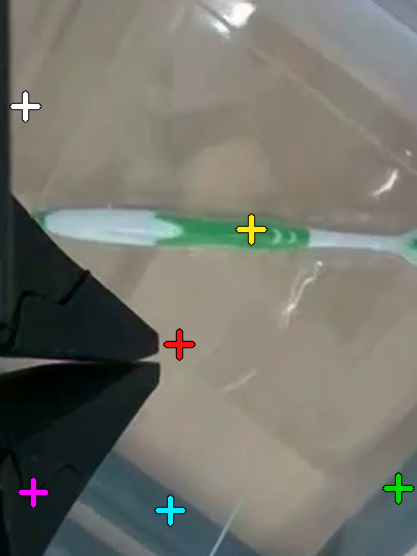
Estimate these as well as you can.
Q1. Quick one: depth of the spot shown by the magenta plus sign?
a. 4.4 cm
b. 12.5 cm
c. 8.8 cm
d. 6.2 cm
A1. d

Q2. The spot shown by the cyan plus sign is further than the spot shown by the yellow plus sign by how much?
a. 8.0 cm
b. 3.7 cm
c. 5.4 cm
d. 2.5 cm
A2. c

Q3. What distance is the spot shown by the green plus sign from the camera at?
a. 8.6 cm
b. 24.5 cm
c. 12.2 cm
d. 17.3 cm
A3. b

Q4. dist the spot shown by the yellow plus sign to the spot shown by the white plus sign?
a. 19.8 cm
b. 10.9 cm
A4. b

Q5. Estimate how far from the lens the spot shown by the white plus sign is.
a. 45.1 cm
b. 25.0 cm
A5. b

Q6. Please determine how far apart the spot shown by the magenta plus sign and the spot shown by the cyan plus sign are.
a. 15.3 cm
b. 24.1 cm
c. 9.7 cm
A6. b

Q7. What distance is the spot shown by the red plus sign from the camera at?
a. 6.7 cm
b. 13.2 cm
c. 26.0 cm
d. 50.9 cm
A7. c

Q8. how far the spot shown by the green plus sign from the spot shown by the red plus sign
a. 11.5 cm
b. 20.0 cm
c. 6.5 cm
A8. a

